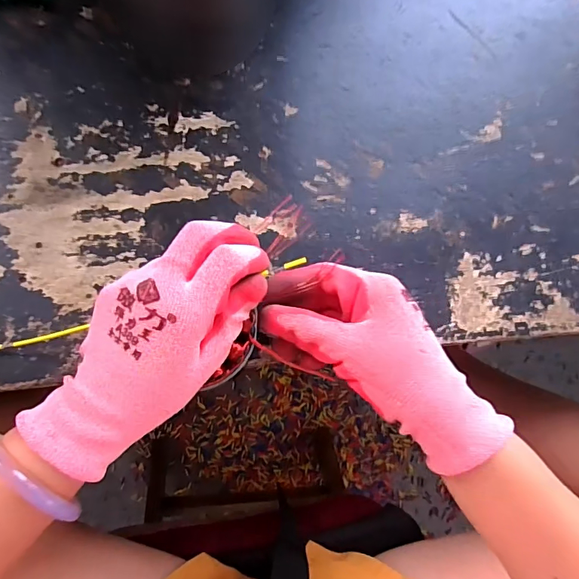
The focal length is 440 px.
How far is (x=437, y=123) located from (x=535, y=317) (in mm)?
167

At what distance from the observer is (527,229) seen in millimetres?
363

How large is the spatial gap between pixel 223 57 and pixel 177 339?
0.814 feet

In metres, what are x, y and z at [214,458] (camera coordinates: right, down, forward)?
(-0.146, 0.326, 0.816)

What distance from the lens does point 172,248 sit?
235 mm

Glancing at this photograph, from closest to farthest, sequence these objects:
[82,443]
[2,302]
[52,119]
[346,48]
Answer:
1. [82,443]
2. [2,302]
3. [52,119]
4. [346,48]

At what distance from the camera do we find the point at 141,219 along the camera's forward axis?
1.059 feet

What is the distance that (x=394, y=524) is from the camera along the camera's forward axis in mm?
496

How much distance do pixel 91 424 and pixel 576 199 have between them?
0.385m

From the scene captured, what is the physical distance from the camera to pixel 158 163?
33.4 centimetres

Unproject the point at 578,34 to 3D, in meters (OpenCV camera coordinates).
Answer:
(0.233, -0.207, 0.403)

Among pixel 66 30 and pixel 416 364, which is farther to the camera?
pixel 66 30

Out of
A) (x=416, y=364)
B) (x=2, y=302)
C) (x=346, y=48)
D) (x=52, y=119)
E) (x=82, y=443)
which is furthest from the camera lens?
(x=346, y=48)

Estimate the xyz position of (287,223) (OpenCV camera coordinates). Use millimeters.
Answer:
(-3, -49, 337)

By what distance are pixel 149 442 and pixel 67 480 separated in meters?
0.629

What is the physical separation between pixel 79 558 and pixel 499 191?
441 mm

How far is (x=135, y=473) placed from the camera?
2.605ft

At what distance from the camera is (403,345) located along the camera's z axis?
0.808 ft

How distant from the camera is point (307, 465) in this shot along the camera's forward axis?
83.4 centimetres

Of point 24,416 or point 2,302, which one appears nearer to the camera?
point 24,416

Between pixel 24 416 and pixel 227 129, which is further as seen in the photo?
pixel 227 129

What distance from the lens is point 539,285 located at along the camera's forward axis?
35.3 cm

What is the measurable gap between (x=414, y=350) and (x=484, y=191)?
18.1cm
